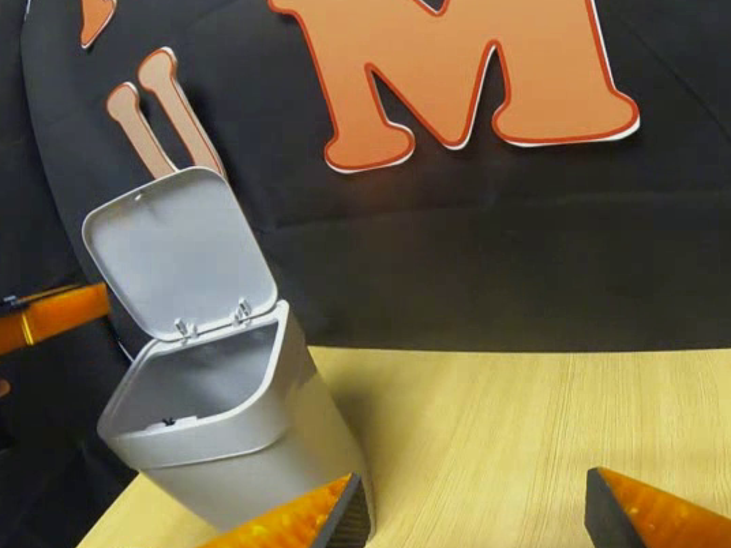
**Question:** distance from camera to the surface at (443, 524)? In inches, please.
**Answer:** Around 16.7in.

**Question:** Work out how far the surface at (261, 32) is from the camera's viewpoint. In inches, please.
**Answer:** I'd say 19.6in.

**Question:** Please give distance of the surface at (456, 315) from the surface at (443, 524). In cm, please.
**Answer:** ~35.3cm

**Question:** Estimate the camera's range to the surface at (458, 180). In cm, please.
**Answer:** The surface at (458, 180) sits about 53.5cm away.

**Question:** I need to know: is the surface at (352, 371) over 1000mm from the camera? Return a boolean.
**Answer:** False

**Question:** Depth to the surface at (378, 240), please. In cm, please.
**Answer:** Looks like 63.6cm.

